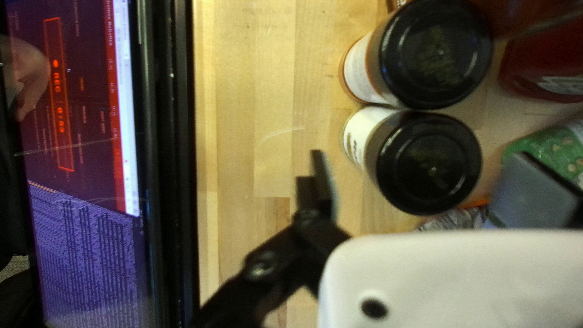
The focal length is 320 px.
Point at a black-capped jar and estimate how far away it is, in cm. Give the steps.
Location: (425, 161)
Opposite edges: (405, 211), (416, 111)
Size in pixels = √((416 − 405)² + (211 − 111)²) = 101 px
Real size ≈ 4.3 cm
Depth = focal length × real size / size in pixels = 320 × 4.3 / 101 = 13.6 cm
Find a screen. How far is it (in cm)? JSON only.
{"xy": [85, 243], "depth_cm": 28.0}
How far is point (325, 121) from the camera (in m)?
0.236
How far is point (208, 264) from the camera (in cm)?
25.8
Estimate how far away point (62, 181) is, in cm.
28.6
